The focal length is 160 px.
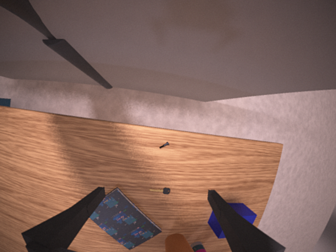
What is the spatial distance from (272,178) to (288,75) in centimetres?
33.8

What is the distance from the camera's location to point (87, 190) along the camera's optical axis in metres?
0.35

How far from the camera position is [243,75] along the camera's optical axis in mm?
410

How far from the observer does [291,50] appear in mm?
203

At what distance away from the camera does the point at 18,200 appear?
0.31 meters

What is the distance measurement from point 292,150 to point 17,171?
7.113ft

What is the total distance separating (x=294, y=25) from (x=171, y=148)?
1.124 ft

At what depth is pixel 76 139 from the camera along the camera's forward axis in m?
0.34

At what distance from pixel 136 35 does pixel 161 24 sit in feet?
0.24

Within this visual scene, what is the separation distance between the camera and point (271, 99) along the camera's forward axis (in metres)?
1.33

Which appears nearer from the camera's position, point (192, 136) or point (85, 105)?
point (192, 136)

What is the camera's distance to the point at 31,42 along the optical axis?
11.06 inches

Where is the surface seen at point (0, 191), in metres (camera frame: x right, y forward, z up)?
(-0.543, 0.291, -0.213)

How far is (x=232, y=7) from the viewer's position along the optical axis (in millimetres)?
155

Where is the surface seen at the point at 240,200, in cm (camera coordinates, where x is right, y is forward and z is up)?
(22.5, 43.3, -23.2)

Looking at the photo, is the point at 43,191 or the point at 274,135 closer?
the point at 43,191
